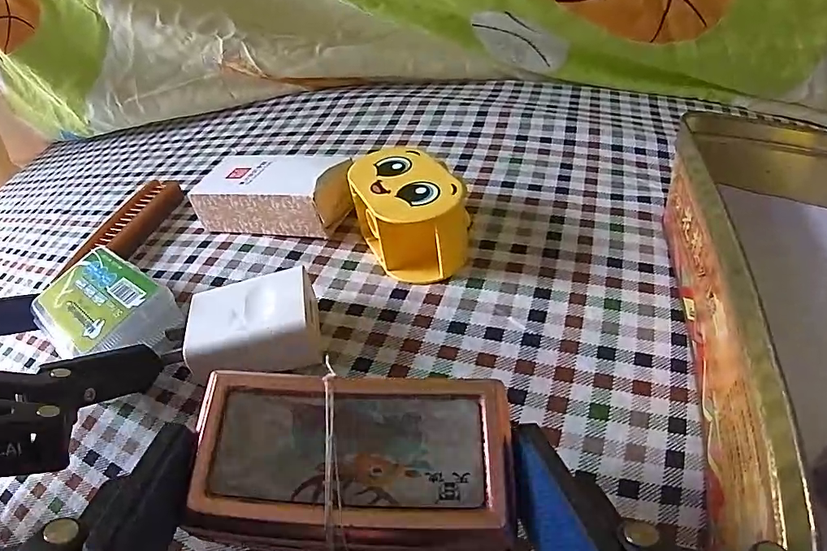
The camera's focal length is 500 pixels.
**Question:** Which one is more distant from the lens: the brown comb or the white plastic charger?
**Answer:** brown comb

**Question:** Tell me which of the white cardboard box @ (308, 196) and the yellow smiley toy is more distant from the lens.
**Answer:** white cardboard box

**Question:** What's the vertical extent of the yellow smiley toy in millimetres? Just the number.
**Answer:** 31

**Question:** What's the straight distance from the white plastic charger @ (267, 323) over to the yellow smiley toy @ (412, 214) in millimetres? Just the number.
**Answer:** 67

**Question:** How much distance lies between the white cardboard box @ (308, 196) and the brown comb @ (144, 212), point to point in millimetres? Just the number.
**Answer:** 119

